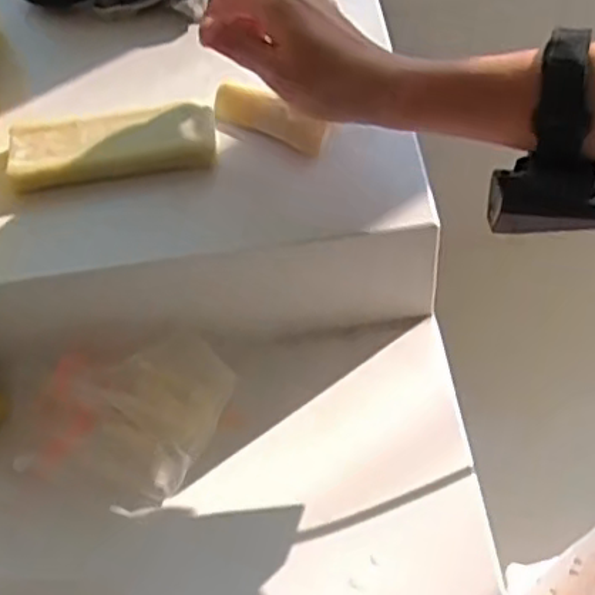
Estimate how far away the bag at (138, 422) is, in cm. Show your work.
Endpoints: (191, 334), (126, 510)
Actual span ≈ 11.7 cm
Apparent span = sqrt((191 - 126)^2 + (510 - 334)^2) = 188 px
Focal length ≈ 790 px
Distance = focal length * actual span / apparent span = 790 * 11.7 / 188 = 49.2 cm
